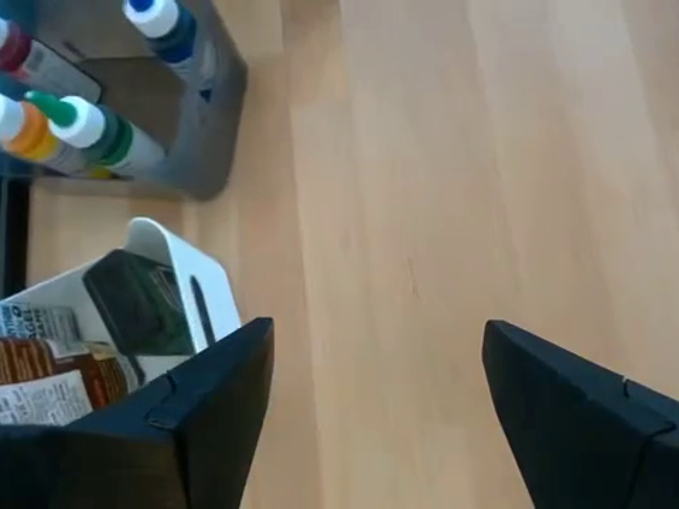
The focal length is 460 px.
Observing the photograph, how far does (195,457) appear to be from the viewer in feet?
0.208

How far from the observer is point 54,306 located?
12.97 inches

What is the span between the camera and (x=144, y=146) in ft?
1.033

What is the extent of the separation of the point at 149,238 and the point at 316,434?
0.164m

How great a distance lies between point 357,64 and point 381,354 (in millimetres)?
212

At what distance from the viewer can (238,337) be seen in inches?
3.65

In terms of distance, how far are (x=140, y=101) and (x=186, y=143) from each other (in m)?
0.136

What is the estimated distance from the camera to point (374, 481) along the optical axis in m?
0.285

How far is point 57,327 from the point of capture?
326 millimetres

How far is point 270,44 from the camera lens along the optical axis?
1.193 feet

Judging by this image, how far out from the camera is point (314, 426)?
30.0cm

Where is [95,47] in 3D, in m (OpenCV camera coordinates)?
(-0.207, -0.175, 0.383)

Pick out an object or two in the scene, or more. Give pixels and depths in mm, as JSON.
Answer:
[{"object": "brown packet", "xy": [13, 373], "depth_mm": 257}]

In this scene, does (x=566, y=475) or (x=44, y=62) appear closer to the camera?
(x=566, y=475)

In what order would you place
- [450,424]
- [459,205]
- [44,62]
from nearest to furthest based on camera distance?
[450,424] → [459,205] → [44,62]

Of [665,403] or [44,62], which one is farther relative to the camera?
[44,62]

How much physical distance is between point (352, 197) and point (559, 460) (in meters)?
0.261

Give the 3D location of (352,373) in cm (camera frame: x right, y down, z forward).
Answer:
(0.9, 7.9, 30.1)
